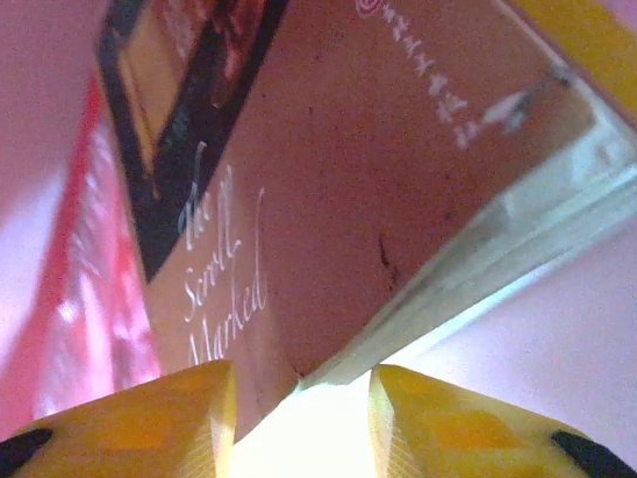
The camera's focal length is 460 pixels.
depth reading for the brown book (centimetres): 10
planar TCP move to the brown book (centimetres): right 1, up 5
